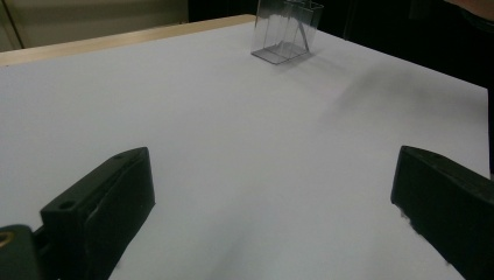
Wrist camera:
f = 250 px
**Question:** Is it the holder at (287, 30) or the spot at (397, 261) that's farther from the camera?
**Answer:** My answer is the holder at (287, 30).

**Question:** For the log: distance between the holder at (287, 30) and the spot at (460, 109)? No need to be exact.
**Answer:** Around 31 centimeters, point to point.

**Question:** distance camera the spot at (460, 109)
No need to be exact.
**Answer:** It's roughly 41 centimeters from the lens.

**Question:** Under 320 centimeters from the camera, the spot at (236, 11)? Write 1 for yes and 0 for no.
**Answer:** 1

